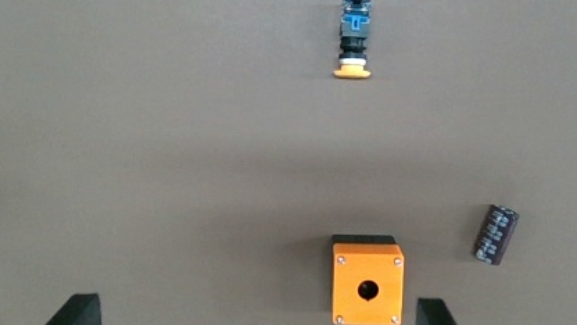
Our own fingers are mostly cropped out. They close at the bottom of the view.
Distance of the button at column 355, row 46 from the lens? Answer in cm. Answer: 55.9 centimetres.
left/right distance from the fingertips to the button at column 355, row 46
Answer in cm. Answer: 7.4 centimetres right.
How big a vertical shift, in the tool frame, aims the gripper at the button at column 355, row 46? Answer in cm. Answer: 8.5 centimetres up.
